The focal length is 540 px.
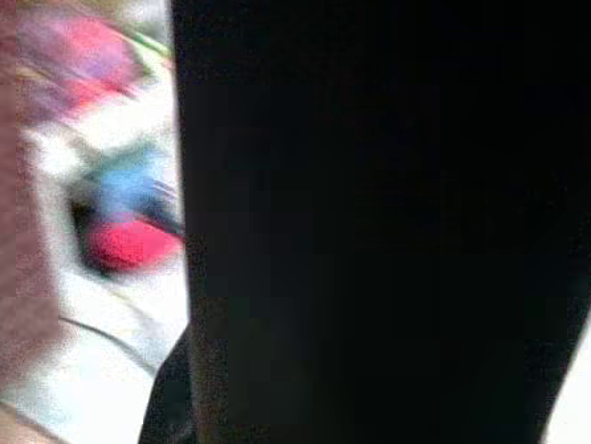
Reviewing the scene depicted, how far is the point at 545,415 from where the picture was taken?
0.207ft

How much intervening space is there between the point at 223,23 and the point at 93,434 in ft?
3.231

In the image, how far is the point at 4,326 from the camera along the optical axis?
78.7 centimetres

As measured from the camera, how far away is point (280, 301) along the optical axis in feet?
0.187

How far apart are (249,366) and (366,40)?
3.7 cm

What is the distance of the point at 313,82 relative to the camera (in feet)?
0.157

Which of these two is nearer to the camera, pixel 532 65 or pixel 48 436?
pixel 532 65

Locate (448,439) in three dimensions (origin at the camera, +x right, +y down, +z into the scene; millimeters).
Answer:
(17, 25, 61)

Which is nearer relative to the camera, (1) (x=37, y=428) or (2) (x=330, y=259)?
(2) (x=330, y=259)

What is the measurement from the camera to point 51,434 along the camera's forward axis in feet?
2.889

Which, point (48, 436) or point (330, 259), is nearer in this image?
point (330, 259)

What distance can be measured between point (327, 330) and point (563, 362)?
0.026 meters

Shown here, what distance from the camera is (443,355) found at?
0.187 ft

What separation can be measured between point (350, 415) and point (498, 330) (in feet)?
0.062

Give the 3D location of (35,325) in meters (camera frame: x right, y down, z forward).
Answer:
(-0.420, 0.166, 0.842)

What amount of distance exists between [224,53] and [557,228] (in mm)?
35

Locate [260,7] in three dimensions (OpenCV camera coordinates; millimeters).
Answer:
(-3, -19, 47)

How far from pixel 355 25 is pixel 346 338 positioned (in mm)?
31

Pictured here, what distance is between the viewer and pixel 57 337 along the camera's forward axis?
902 millimetres

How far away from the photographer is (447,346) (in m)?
0.056

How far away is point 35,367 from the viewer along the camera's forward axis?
2.869ft
